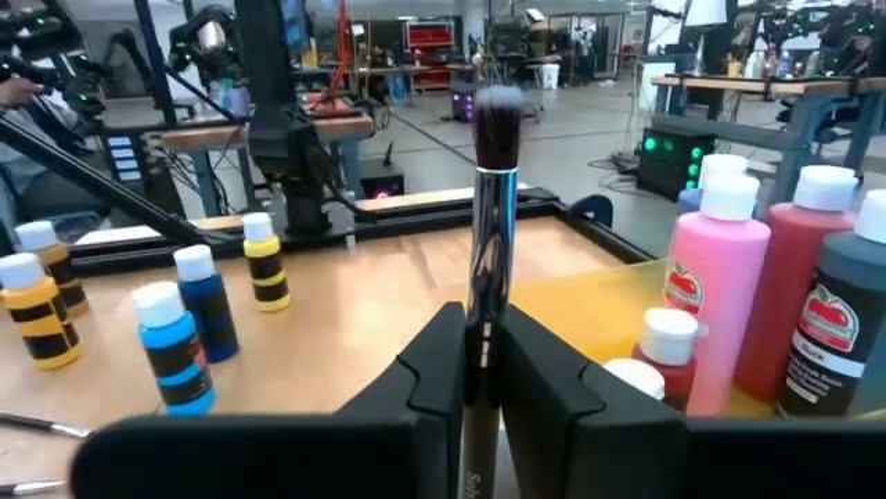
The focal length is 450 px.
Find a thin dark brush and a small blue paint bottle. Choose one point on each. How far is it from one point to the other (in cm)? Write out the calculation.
Thin dark brush: at (496, 115), depth ≈ 7.7 cm
Small blue paint bottle: at (168, 330), depth ≈ 30.3 cm
Gap across the image ≈ 21.0 cm
Depth gap = 30.3 - 7.7 = 22.6 cm
Total distance = √(gap across the image² + depth gap²) = √(21.0² + 22.6²) = 30.9 cm
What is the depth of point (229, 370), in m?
0.379
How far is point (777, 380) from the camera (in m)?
0.290
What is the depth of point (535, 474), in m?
0.075
